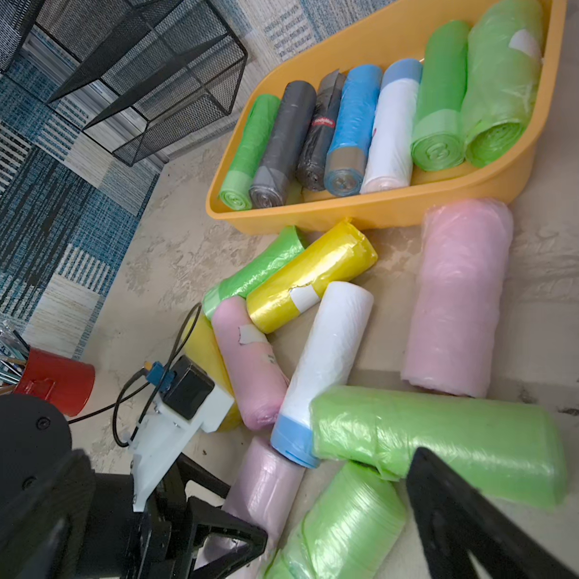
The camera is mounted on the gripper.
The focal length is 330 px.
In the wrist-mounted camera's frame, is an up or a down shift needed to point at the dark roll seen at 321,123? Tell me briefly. Up, in the camera frame.
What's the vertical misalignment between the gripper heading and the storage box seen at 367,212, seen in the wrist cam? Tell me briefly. Around 0.5 in up, I think.
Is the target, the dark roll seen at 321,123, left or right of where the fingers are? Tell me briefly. Confirmed: right.
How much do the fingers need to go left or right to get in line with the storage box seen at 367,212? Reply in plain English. Roughly 4.2 in to the right for the storage box seen at 367,212.
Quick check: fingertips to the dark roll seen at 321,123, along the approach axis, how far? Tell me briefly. 14.7 in ahead.
